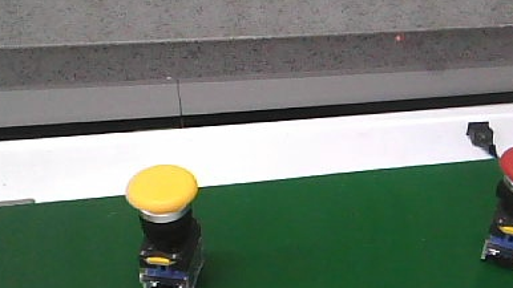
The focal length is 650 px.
Input: Does the yellow button at (162, 189) measure less than 9 cm from side to side?
Output: yes
